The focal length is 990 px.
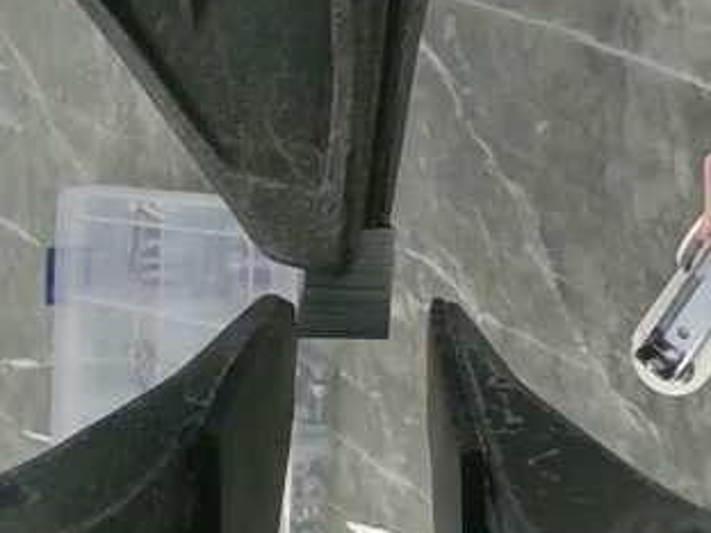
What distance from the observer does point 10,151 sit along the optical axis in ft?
1.783

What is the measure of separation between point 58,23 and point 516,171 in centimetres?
28.1

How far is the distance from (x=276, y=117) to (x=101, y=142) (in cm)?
39.6

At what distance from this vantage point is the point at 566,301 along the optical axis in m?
0.346

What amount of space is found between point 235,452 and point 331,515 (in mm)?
329

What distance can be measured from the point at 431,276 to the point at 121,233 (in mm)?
140

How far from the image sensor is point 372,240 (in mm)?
132

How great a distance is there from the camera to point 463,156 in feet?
1.205

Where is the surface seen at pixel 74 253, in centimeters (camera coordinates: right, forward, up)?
(-12.5, 44.4, 0.6)

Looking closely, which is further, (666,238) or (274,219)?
(666,238)

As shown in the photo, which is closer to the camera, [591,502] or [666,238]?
[591,502]

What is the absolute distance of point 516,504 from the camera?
0.074m

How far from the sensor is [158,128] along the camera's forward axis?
0.470 metres

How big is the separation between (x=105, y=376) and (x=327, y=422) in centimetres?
10.3

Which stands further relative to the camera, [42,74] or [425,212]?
[42,74]

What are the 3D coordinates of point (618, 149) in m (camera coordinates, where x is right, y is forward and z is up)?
(0.090, 0.330, 0.040)

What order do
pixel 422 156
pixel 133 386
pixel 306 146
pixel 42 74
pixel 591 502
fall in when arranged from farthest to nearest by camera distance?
pixel 42 74, pixel 133 386, pixel 422 156, pixel 306 146, pixel 591 502

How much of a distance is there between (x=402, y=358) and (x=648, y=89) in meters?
0.141

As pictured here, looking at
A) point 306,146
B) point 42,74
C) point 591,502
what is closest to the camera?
point 591,502

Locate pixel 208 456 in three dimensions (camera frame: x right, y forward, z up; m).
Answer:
(-0.013, 0.090, -0.017)

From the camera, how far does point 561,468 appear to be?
0.085 meters

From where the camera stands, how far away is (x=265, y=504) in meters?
0.118

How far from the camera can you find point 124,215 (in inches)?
16.85
